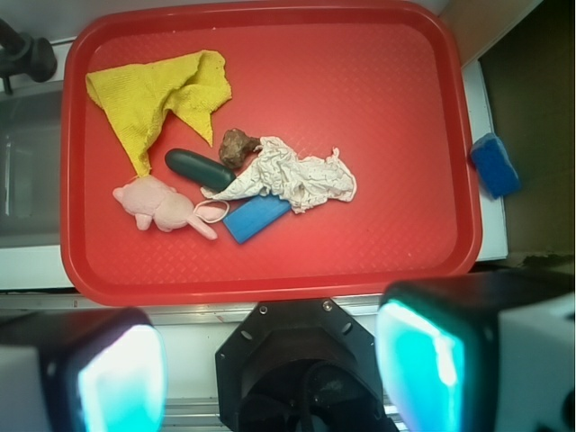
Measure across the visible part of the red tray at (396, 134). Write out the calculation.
True size ~ 39.8 cm
Edges: (61, 160), (469, 140)
Size in pixels = sqrt((469 - 61)**2 + (160 - 140)**2) = 408 px
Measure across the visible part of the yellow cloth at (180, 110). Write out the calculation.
True size ~ 11.6 cm
Edges: (112, 125), (229, 100)
Size in pixels = sqrt((229 - 112)**2 + (125 - 100)**2) = 120 px
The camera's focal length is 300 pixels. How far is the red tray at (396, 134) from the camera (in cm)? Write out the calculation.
Depth = focal length * true size / size in pixels = 300 * 39.8 / 408 = 29.3 cm
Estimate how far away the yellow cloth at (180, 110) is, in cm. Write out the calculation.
Depth = focal length * true size / size in pixels = 300 * 11.6 / 120 = 29.0 cm
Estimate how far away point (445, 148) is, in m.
0.294
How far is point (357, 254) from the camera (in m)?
0.283
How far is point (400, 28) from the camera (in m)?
0.303
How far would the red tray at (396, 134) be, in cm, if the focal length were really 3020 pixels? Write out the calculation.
Depth = focal length * true size / size in pixels = 3020 * 39.8 / 408 = 294.6 cm
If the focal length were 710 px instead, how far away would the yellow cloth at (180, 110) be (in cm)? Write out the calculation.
Depth = focal length * true size / size in pixels = 710 * 11.6 / 120 = 68.6 cm
